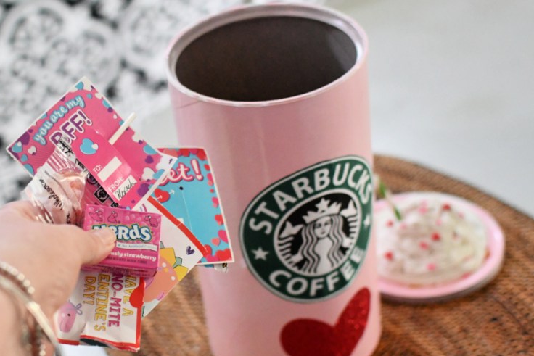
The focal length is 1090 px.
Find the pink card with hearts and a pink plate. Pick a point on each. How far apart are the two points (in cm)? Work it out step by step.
Pink card with hearts: pixel (95, 146), depth: about 58.8 cm
Pink plate: pixel (461, 283), depth: about 79.5 cm
Offset across the image: about 26.4 cm
Depth offset = 79.5 - 58.8 = 20.7 cm
Total distance = sqrt(offset across the image^2 + depth offset^2) = sqrt(26.4^2 + 20.7^2) = 33.5 cm
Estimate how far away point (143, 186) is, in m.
0.596
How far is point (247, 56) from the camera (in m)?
0.752
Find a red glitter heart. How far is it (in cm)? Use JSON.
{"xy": [327, 336], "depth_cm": 73.5}
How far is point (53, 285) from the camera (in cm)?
55.6
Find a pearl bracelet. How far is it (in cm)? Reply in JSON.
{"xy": [26, 288], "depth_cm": 53.8}
